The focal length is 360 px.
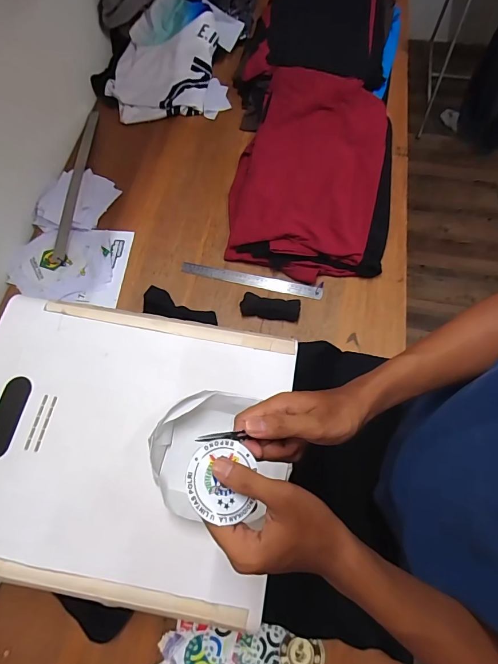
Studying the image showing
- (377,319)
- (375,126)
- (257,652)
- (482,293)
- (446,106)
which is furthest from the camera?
(446,106)

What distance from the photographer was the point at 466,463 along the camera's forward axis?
0.354 meters

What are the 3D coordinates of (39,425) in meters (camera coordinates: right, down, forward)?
(-0.318, 0.142, 0.554)

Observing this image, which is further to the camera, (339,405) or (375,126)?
(375,126)

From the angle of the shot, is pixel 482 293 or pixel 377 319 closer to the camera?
pixel 377 319

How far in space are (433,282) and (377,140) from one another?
97.5 centimetres

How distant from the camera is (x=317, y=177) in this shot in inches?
33.75

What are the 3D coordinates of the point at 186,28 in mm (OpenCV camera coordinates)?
(-178, -873, 1024)

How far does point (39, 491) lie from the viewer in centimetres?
52.0

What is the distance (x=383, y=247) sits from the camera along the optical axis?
0.832 m

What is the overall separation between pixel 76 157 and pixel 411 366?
97.7 cm

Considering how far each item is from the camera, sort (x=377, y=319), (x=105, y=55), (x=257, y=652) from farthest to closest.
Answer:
(x=105, y=55), (x=377, y=319), (x=257, y=652)

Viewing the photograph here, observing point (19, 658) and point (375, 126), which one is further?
point (375, 126)

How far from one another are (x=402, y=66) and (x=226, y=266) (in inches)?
32.33

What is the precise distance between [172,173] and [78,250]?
31.5cm

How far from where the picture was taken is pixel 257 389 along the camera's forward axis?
1.917 feet

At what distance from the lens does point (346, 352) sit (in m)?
0.748

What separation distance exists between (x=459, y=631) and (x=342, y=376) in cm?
43.9

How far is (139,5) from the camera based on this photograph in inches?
40.08

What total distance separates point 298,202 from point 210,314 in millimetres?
330

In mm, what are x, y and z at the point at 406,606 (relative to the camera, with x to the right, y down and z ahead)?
(126, 219, 291)

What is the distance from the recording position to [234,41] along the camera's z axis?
1087mm

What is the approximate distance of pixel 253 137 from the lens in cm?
94.0
